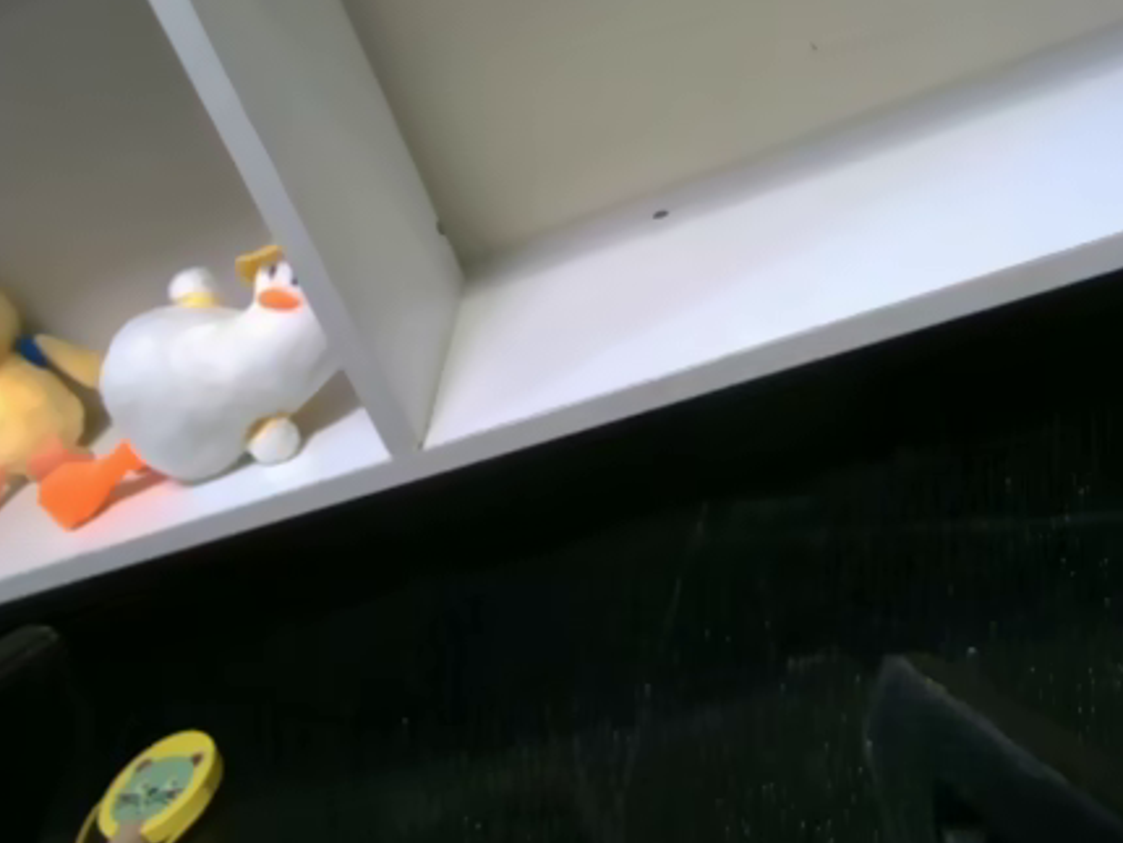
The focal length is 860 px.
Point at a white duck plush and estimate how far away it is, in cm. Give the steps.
Location: (215, 369)
Edge pixels: (149, 312), (201, 479)
Apparent size = √((201 − 149)² + (479 − 312)²) = 175 px
Real size ≈ 7.7 cm
Depth = focal length × real size ÷ apparent size = 860 × 7.7 ÷ 175 = 37.8 cm
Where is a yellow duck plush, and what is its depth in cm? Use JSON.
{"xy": [1, 398], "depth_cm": 45.6}
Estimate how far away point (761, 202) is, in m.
0.40
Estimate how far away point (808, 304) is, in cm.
30.7
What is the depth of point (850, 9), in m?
0.42
